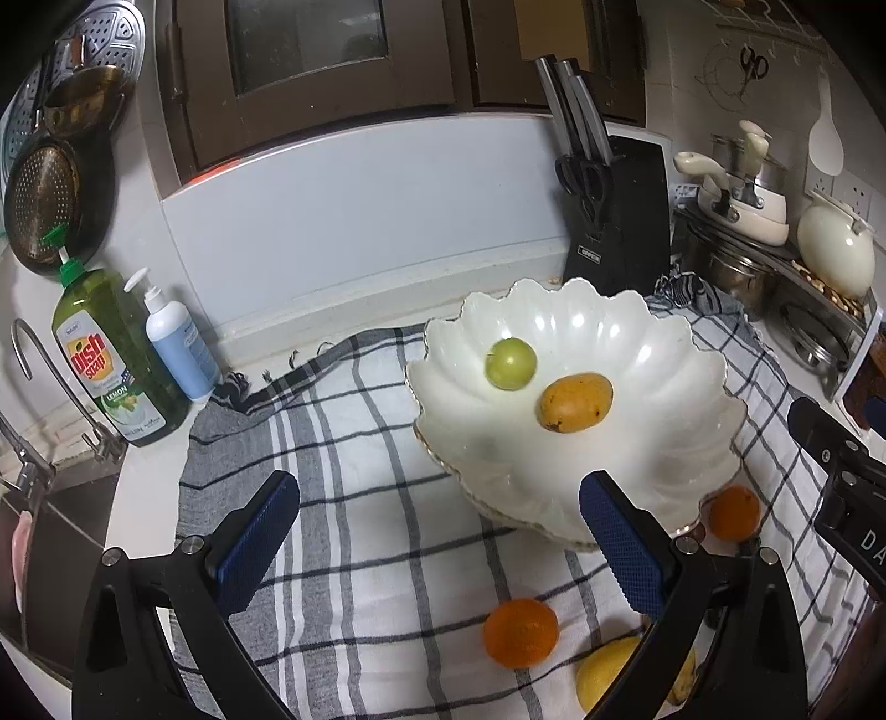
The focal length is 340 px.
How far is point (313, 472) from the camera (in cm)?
28.2
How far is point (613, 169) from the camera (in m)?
0.29
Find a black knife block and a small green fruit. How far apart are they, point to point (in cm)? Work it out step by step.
Black knife block: pixel (621, 222), depth ≈ 33.4 cm
Small green fruit: pixel (511, 364), depth ≈ 29.2 cm
Offset in the image plane ≈ 23.2 cm
Depth offset = 33.4 − 29.2 = 4.2 cm
Total distance = √(offset in the image plane² + depth offset²) = √(23.2² + 4.2²) = 23.6 cm
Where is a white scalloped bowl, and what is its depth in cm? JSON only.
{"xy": [637, 344], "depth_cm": 31.7}
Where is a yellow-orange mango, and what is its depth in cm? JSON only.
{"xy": [576, 402], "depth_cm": 25.9}
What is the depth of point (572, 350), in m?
0.34
